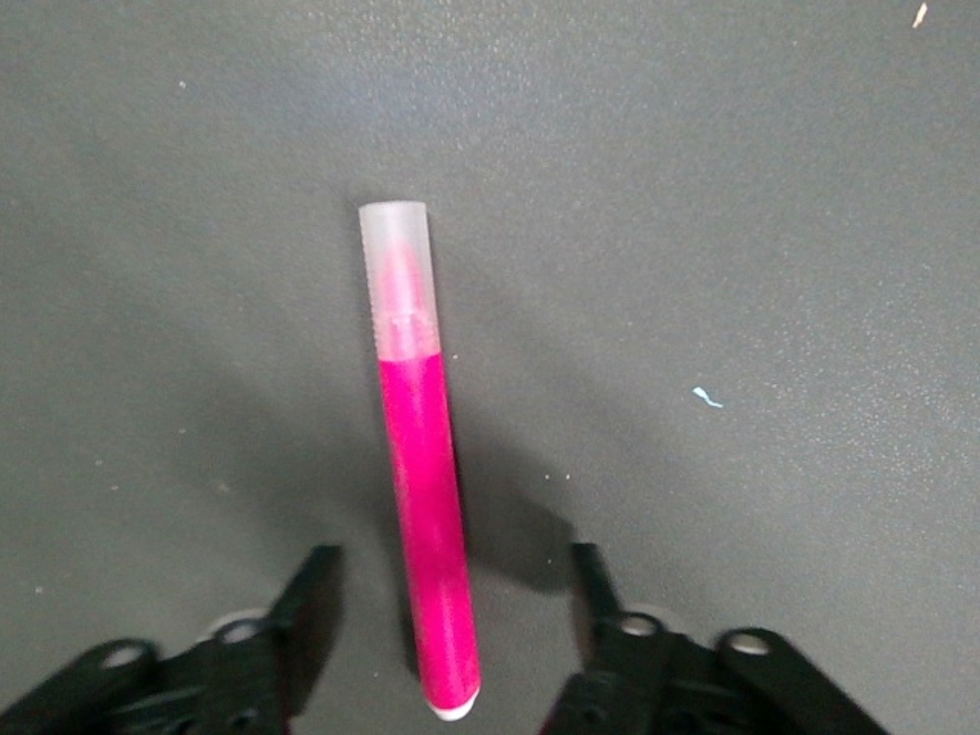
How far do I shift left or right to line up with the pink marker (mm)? 7 mm to the left.
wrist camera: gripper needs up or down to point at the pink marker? Up.
